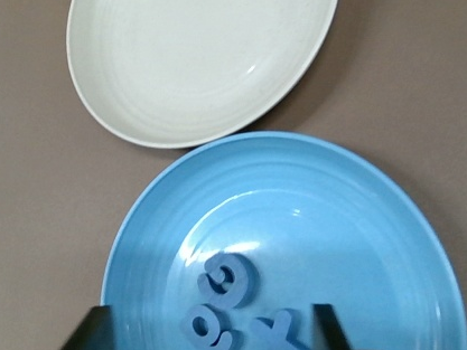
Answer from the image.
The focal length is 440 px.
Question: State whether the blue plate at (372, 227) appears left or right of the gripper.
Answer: right

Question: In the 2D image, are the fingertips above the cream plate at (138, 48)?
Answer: no

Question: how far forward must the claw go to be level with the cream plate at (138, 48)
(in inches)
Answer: 6.4 in

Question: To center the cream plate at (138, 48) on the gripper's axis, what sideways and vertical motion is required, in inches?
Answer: 2.4 in to the left / 4.8 in up

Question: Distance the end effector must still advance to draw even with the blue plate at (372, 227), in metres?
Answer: 0.057 m

